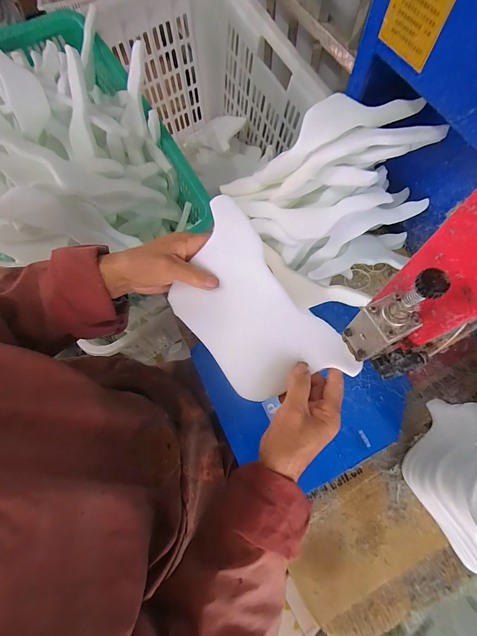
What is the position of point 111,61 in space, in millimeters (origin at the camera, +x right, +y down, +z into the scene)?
(-252, -510, 598)

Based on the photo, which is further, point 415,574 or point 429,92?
point 415,574

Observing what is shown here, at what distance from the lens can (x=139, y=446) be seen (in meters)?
0.41

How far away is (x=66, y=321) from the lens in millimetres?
370

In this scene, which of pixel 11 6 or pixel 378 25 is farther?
pixel 11 6

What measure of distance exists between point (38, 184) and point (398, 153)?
53.6cm

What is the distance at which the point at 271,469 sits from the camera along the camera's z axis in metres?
0.31

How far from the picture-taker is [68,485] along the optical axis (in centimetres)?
26.4

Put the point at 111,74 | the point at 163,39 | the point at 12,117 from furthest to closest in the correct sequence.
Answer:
1. the point at 163,39
2. the point at 111,74
3. the point at 12,117

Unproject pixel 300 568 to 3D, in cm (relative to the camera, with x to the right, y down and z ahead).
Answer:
(9.1, 36.9, 44.4)

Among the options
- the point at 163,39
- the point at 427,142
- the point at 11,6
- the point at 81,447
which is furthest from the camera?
the point at 11,6

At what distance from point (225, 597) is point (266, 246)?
18.01 inches

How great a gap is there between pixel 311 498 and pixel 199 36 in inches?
41.06

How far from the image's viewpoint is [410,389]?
1.710 ft

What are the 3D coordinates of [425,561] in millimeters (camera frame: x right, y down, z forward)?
(279, 363, 448)

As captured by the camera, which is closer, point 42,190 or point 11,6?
point 42,190

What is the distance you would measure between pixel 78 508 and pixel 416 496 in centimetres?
47.6

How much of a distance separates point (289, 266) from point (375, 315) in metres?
0.30

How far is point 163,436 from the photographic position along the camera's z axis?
47.7cm

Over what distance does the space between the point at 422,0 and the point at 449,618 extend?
959mm

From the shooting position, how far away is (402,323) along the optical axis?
23.5cm

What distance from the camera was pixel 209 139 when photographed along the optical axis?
0.93 metres

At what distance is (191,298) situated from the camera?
37.0 cm
